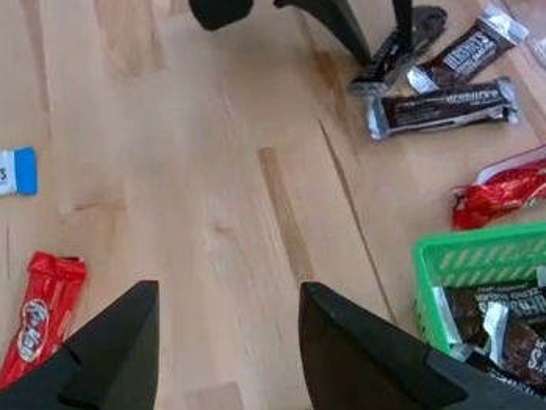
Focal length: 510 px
From this vantage point, how far off is the point at column 338, row 356, in inches?
Maybe 3.4 inches.

Report the point-to-point distance between the point at column 180, row 79 and the point at column 235, row 136. (Unit: inches)
I'd say 2.4 inches.

I'd like the distance from the camera to the point at column 180, row 79. (Unit: inches)
Estimated at 13.8 inches.

Give me the depth of the point at column 404, row 290. (Unit: inches)
I'd estimate 11.5 inches.

Measure the straight-line distance from the point at column 338, row 356 to the point at column 185, row 377. (Unit: inches)
It comes to 8.0 inches.

If you measured from the camera, would the point at column 185, row 377 or the point at column 235, row 136 be closer?
That would be the point at column 185, row 377.

